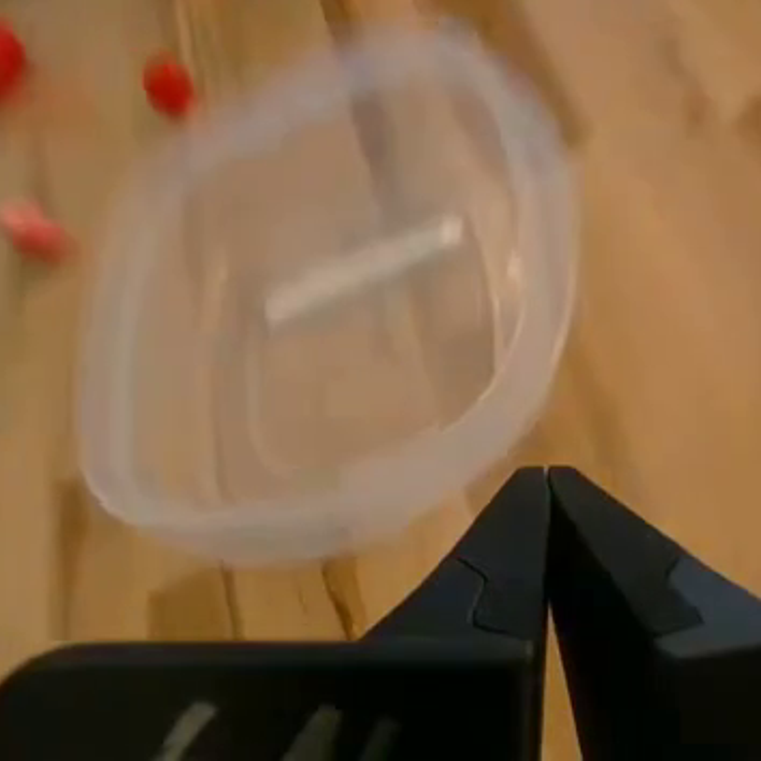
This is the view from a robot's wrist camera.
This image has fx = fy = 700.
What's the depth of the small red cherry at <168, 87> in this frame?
34.2 cm.
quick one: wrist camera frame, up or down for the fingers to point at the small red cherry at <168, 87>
Up.
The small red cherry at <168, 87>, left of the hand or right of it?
Left.
